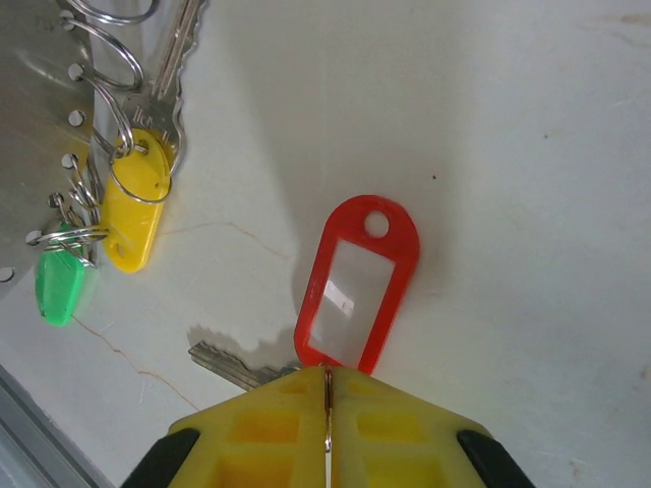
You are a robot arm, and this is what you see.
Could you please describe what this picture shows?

A yellow gripper is positioned over a pale, cracked surface beside a key and a red plastic tag, while further keys, metal rings and coloured tags hang from a metal plate at the upper left.

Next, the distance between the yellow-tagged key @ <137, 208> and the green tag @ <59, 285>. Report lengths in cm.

5.6 cm

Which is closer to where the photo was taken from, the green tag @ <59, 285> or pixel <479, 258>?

Pixel <479, 258>

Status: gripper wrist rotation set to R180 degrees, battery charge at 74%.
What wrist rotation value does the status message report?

The status message reports a wrist rotation of R180 degrees.

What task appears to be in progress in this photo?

Handling or sorting tagged keys.

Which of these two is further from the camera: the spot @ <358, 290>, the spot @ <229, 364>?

The spot @ <229, 364>

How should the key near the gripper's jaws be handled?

It should be held firmly but gently by its flat sides so that it does not twist or slip.

